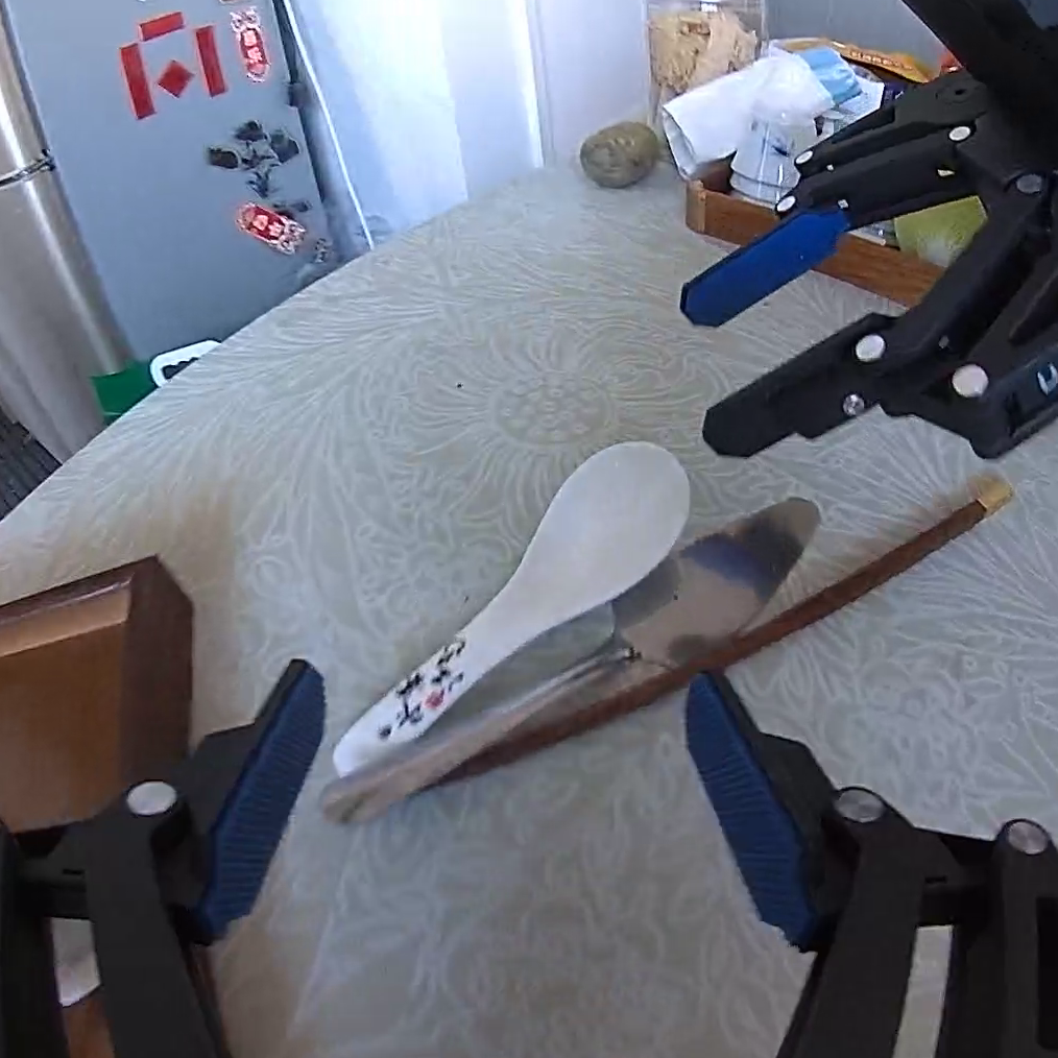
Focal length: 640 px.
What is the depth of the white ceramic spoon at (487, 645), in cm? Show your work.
Physical span ≈ 12.5 cm
Edge pixels: (370, 763), (675, 458)
Apparent span = √((675 - 370)² + (763 - 458)²) = 431 px
Distance = focal length × physical span / apparent span = 640 × 12.5 / 431 = 18.6 cm
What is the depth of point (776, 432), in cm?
14.5
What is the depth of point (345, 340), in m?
0.307
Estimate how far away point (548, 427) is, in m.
0.244
